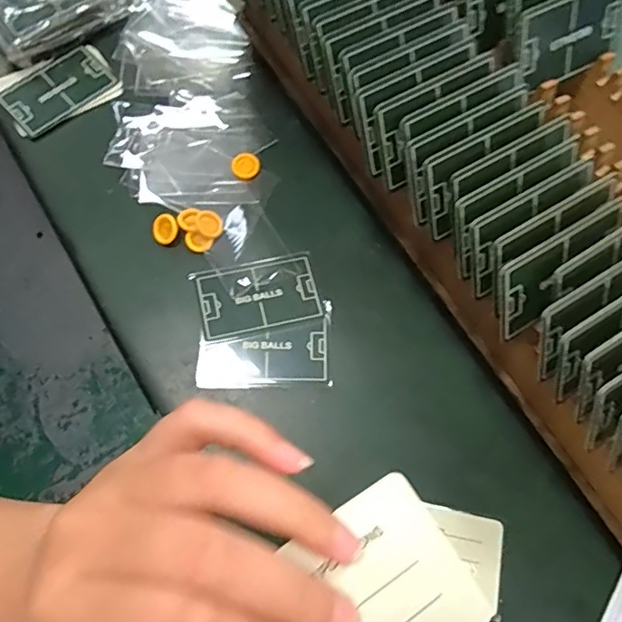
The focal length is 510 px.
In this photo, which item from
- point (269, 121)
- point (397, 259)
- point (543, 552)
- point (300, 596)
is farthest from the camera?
point (269, 121)

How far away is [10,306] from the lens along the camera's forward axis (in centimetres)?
114.9

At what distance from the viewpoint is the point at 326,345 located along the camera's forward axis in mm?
348

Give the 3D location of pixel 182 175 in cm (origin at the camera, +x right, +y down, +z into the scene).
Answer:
(-9.8, -10.2, 39.4)

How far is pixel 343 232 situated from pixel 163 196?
0.138m

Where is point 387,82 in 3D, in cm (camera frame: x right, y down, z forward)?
(4.3, -12.8, 29.6)

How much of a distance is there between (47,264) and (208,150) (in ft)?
3.102

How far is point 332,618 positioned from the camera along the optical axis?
14.7 cm

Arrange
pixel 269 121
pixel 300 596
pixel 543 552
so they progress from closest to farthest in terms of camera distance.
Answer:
pixel 300 596 → pixel 543 552 → pixel 269 121

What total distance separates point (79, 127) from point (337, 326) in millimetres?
258

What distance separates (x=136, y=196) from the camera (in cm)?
38.9

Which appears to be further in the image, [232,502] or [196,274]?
[196,274]

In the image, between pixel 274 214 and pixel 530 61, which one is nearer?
pixel 530 61

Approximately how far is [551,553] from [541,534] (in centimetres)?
1.2

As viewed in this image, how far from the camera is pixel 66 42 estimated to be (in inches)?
16.73

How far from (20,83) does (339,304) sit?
1.029ft

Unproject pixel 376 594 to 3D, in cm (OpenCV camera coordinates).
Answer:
(2.1, 9.1, 16.1)

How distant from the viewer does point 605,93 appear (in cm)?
35.5

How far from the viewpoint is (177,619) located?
123mm

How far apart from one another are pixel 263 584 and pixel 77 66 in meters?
0.434

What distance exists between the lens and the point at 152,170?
392mm

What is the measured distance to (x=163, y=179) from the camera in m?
0.391
